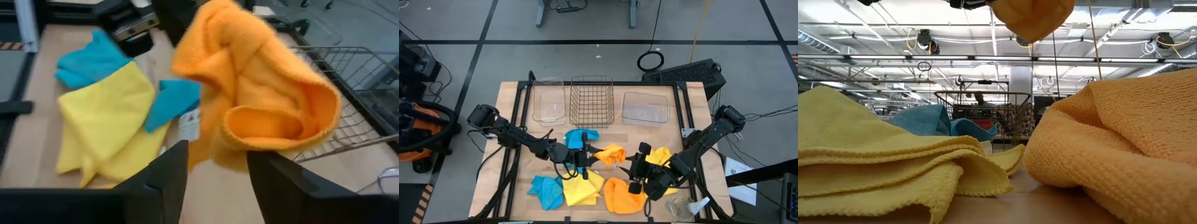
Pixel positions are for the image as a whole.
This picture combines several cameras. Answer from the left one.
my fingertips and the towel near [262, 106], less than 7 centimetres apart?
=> Yep.
